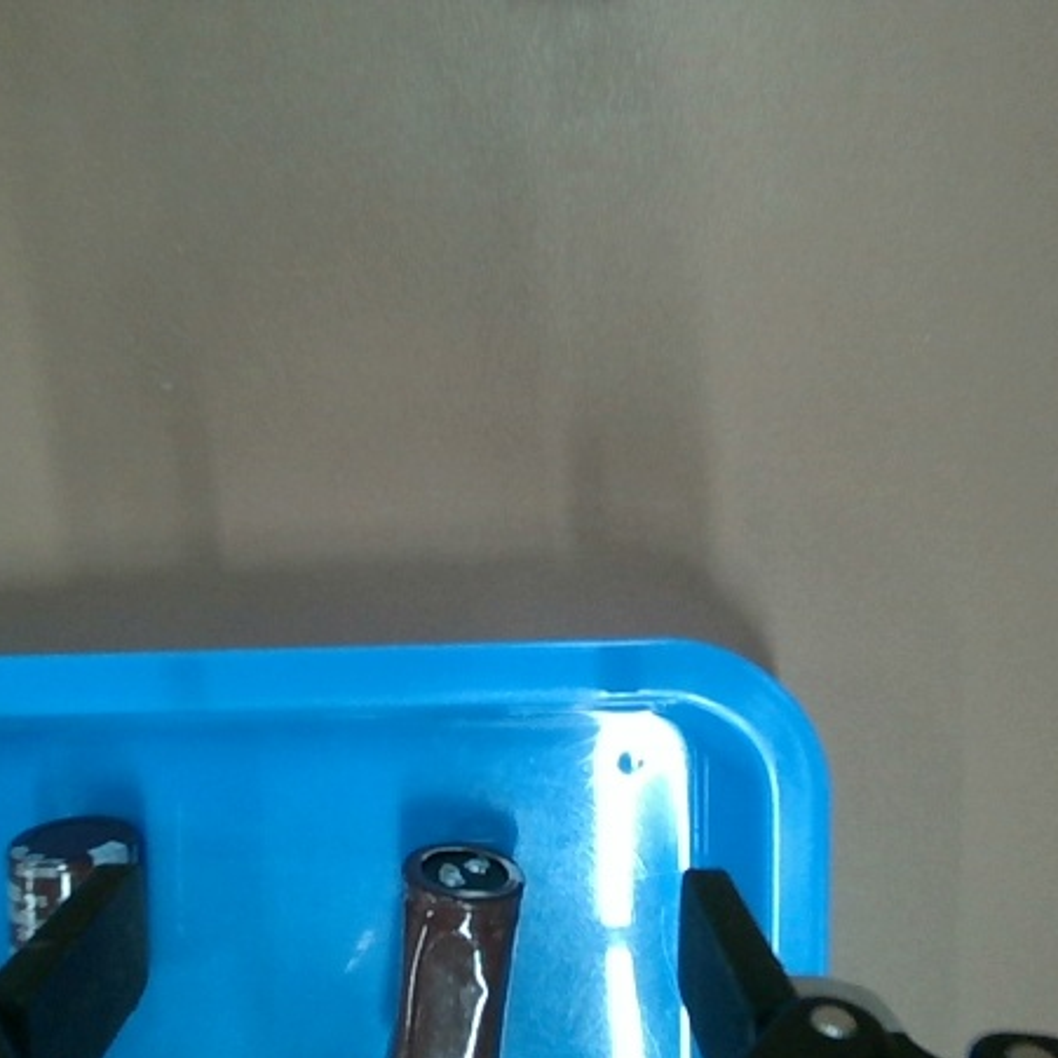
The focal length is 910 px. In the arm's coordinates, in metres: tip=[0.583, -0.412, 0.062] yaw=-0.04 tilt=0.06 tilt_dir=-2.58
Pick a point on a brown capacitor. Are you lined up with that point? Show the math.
Brown capacitor: at (465, 890)
Spot straight below the gripper: (442, 786)
Gap right in the picture ≈ 0.007 m
Gap up in the picture ≈ -0.016 m
Picture right, in the arm's axes = (cos(yaw), sin(yaw)) = (cos(-0.04), sin(-0.04)) = (0.999, -0.040)
Picture up, in the arm's axes = (-sin(yaw), cos(yaw)) = (0.040, 0.999)
Move = gap right × picture right + gap up × picture up = 0.007 × (0.999, -0.040) + (-0.016) × (0.040, 0.999) = (0.006, -0.016) m
New position = tip + move = (0.583, -0.412) + (0.006, -0.016) = (0.589, -0.428) m
Distance to move = √(0.006² + (-0.016)²) = 0.017 m
Lined up (within 0.02 m)? 0.017 < 0.02, so yes
